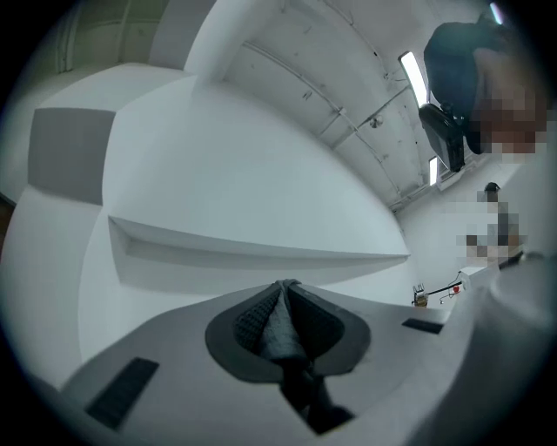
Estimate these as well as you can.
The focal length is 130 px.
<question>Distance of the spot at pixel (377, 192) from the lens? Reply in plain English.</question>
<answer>I'd estimate 269.7 centimetres.</answer>
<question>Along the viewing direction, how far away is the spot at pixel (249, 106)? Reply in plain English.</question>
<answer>Close to 82.3 centimetres.</answer>
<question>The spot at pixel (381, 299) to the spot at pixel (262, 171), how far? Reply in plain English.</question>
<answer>Best guess: 151.3 centimetres.</answer>
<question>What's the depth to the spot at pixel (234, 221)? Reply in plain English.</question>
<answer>About 35.0 centimetres.</answer>
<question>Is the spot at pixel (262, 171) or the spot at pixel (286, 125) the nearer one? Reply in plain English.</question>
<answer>The spot at pixel (262, 171).</answer>
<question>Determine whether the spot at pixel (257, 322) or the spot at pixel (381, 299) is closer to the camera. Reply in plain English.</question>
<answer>Pretty sure it's the spot at pixel (257, 322).</answer>
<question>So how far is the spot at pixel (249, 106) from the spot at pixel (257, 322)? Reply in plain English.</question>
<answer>About 125.7 centimetres.</answer>
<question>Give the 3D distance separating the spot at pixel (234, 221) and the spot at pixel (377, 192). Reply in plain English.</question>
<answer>Straight line: 346.5 centimetres.</answer>
